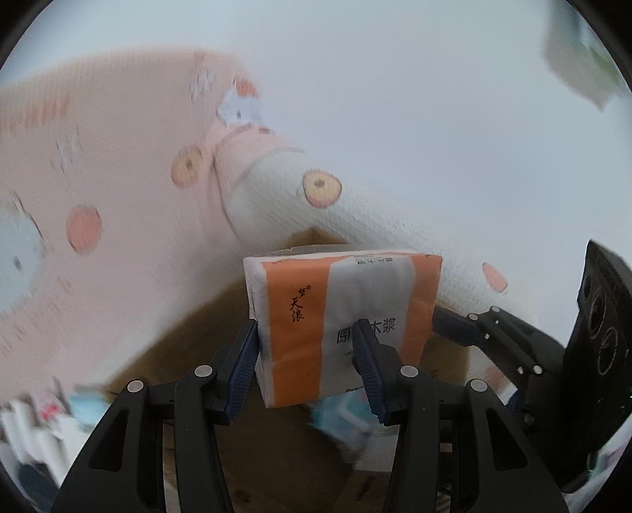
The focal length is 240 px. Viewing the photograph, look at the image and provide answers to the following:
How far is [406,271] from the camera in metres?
0.126

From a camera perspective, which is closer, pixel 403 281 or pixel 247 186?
pixel 403 281

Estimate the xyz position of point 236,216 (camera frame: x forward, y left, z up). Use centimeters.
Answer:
(38.7, 12.6, 7.9)

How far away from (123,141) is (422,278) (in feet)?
1.407

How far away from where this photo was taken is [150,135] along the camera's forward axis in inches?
11.50

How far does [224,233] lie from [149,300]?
0.616 feet

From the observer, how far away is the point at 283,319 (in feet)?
0.358

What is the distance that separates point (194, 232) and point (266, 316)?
378mm

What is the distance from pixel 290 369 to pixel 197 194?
1.298 feet

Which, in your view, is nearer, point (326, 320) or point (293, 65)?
point (326, 320)

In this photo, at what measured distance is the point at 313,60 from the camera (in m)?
0.302

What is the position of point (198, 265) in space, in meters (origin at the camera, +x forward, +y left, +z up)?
(0.424, 0.216, -0.003)

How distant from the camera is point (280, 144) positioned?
0.342 metres

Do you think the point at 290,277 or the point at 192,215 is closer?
the point at 290,277

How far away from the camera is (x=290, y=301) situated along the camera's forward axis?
0.109m

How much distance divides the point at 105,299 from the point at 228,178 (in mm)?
293

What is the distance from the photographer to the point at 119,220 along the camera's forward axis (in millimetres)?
298

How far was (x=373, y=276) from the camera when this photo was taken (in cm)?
12.0

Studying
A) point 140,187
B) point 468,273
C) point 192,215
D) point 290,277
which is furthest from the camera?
point 192,215

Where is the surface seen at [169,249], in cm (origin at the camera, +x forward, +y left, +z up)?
(38.3, 25.7, 2.6)

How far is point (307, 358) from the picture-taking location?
0.376ft

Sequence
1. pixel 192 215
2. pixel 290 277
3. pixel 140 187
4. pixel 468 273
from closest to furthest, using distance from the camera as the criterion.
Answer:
1. pixel 290 277
2. pixel 468 273
3. pixel 140 187
4. pixel 192 215

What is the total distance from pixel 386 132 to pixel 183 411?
38.0 cm
